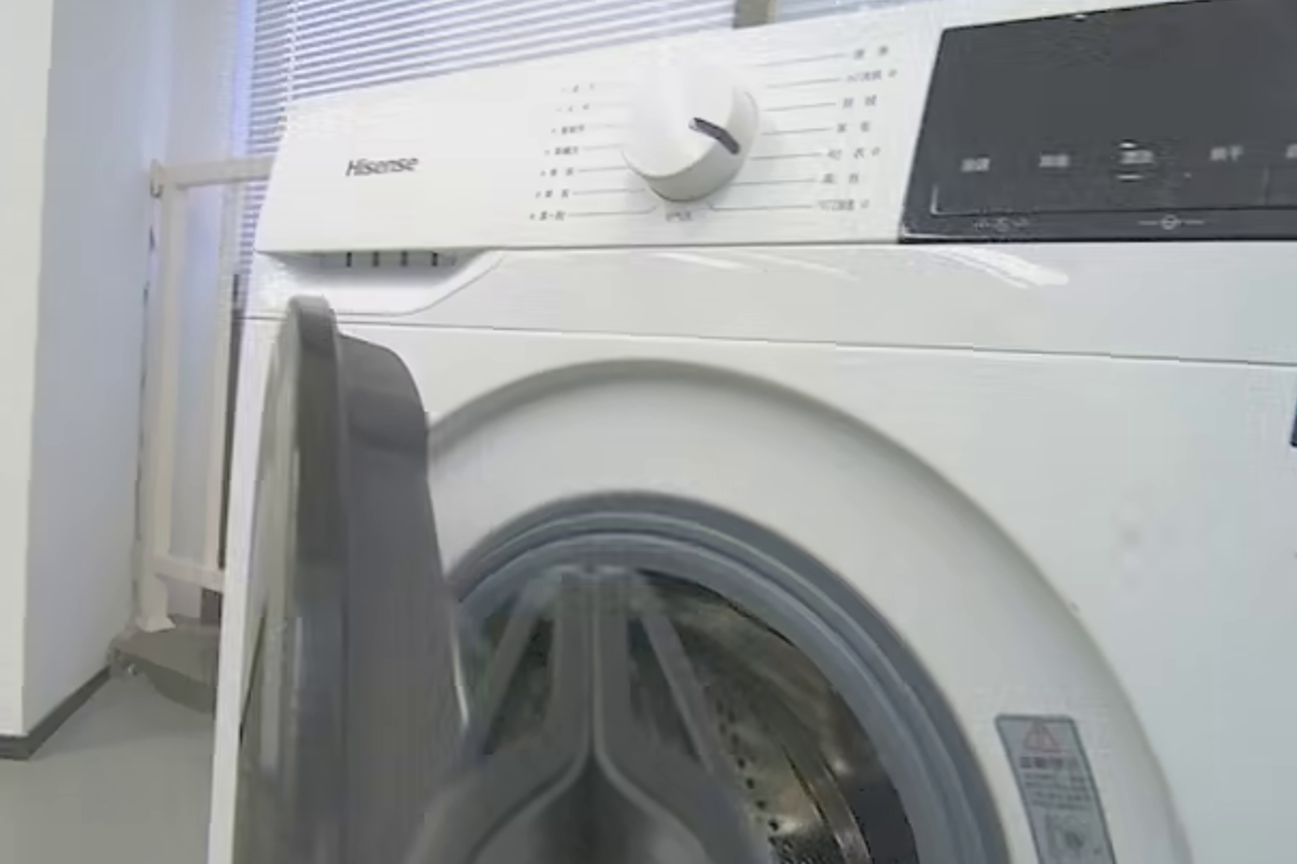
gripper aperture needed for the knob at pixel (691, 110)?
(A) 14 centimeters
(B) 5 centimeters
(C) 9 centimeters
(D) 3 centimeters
B
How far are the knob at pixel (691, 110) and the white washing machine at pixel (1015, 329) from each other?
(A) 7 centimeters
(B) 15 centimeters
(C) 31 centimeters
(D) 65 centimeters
B
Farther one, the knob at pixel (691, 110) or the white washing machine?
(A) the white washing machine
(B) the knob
B
